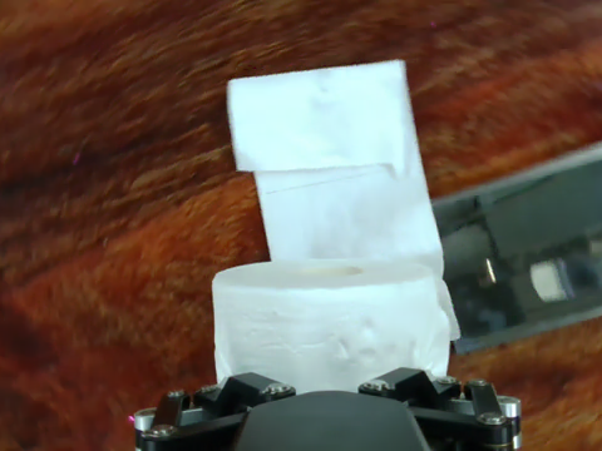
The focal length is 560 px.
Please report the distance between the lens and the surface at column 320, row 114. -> About 14.3 in.
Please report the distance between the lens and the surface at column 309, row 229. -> About 14.3 in.
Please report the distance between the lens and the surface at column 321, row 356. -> About 8.5 in.
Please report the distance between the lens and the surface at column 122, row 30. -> About 14.4 in.
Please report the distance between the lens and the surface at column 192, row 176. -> About 14.4 in.
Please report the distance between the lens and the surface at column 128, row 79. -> About 14.4 in.
